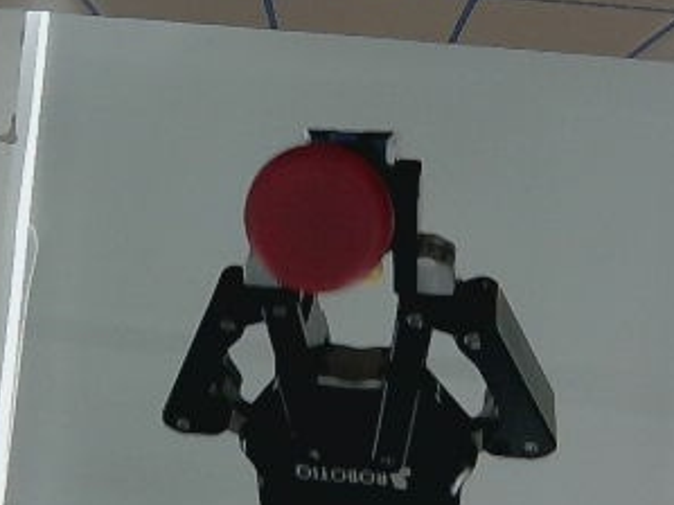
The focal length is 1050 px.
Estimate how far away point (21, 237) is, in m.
2.553
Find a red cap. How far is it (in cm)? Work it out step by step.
Position in the image: (318, 201)
Opposite edges: (250, 241), (389, 194)
Span in the image = √((389 - 250)² + (241 - 194)²) = 147 px
Real span ≈ 5.1 cm
Distance = focal length · real span / span in the image = 1050 · 5.1 / 147 = 36.4 cm
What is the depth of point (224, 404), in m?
0.415
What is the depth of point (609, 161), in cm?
249.3
